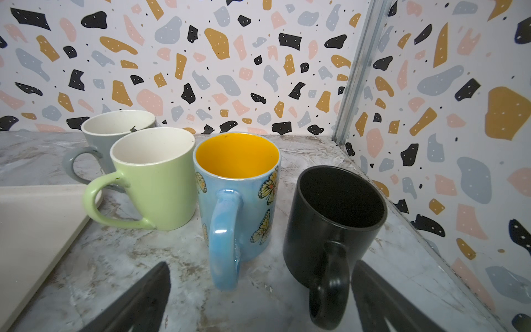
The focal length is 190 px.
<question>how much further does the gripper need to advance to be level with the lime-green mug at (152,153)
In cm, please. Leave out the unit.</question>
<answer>14.3</answer>
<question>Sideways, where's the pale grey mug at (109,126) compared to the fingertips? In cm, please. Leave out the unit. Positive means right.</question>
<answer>-21.7</answer>
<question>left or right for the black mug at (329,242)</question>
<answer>right</answer>
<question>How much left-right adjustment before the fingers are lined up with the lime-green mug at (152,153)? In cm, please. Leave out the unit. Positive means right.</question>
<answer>-13.4</answer>
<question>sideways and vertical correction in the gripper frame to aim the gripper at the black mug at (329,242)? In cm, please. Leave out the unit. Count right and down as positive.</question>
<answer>[5.3, 3.1]</answer>
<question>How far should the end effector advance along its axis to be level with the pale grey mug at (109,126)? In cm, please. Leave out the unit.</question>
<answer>19.3</answer>
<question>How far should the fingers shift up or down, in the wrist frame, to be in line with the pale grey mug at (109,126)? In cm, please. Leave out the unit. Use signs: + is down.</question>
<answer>-1.6</answer>
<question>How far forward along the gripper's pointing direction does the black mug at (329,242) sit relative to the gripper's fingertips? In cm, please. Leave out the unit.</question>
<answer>4.6</answer>
